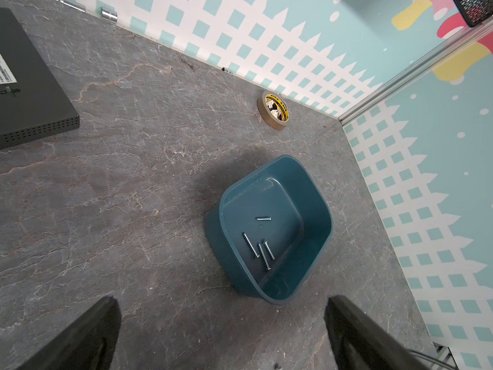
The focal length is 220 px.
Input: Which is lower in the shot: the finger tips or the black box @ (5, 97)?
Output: the finger tips
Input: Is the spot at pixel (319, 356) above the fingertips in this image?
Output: no
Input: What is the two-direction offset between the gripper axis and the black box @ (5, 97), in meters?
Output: left by 0.227 meters; up by 0.065 meters
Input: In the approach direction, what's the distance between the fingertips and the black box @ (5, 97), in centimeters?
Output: roughly 18.2 centimeters
